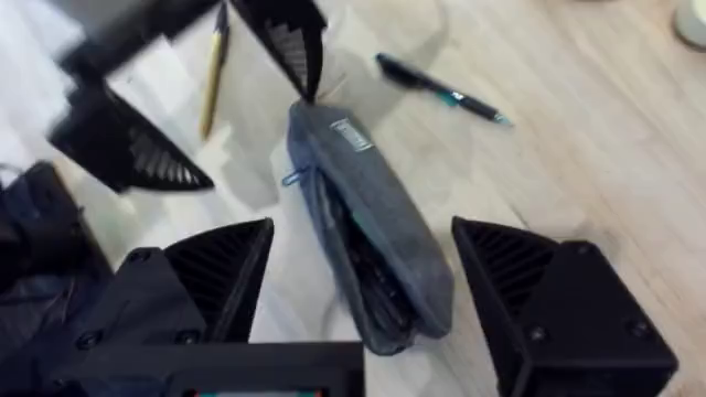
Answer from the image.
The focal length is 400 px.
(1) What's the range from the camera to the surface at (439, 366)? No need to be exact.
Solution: 37 cm.
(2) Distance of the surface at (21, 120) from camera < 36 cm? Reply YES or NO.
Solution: NO.
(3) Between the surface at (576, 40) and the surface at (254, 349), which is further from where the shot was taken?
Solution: The surface at (576, 40).
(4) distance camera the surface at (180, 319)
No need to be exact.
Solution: 12 cm.
